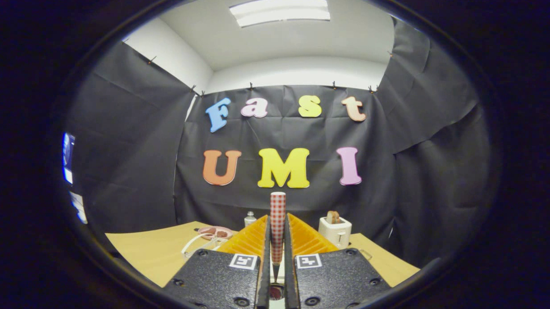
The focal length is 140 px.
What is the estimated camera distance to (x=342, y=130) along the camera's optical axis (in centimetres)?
98.1

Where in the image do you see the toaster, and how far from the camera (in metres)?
(335, 230), 0.500 metres

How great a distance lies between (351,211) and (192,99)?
1.750m

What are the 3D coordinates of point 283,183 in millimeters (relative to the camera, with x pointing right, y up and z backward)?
(58, -217, -929)

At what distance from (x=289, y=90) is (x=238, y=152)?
2.472 ft

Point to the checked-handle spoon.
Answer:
[278, 219]

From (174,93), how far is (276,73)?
1177 mm

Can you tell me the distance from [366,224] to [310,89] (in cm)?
133.1

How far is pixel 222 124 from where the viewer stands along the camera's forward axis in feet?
3.611

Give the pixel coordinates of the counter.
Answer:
(158,249)

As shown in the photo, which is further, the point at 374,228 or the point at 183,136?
the point at 183,136

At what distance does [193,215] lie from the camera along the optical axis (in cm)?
88.9

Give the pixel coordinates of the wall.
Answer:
(435, 173)

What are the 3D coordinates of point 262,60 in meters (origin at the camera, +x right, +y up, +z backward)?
(-0.204, 1.604, -1.692)

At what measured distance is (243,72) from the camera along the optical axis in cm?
162.4

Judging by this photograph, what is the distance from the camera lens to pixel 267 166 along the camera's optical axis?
973 mm

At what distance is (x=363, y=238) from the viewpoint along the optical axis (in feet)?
1.812

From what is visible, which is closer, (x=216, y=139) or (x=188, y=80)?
(x=216, y=139)

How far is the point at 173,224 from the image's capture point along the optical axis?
0.793 m

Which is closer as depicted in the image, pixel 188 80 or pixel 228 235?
pixel 228 235

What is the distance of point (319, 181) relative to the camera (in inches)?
35.51
